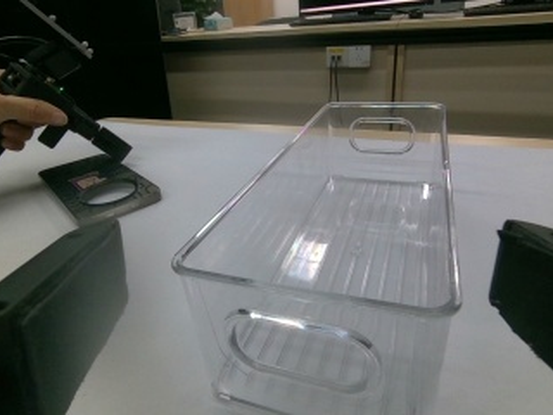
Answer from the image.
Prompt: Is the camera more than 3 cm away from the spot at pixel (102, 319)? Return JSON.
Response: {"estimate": true}

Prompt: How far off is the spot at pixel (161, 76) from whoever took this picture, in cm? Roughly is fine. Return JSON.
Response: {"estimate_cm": 142}

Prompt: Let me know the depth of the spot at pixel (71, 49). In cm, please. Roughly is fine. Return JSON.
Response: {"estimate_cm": 38}

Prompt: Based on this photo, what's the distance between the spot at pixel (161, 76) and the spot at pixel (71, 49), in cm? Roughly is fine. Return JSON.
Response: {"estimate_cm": 113}

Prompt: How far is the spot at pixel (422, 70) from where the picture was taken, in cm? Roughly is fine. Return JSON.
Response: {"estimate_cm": 142}

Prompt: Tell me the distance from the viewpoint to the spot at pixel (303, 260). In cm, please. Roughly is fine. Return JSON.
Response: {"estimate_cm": 26}

